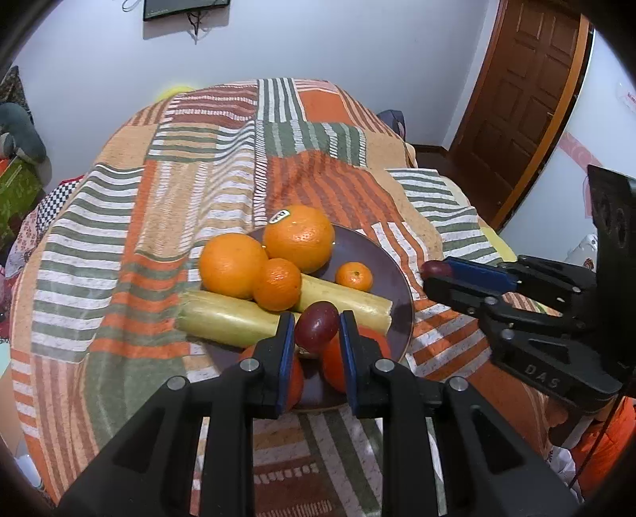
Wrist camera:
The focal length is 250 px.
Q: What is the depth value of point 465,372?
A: Estimated at 0.183m.
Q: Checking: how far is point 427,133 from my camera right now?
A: That's 1.756m.
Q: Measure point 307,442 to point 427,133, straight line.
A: Roughly 2.211m in a straight line.
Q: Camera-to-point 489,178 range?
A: Somewhere near 1.578m.
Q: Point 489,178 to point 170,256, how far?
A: 2.153m or so.
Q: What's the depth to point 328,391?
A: Roughly 0.162m from the viewpoint.
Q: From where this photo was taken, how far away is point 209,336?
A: Its depth is about 0.158m.
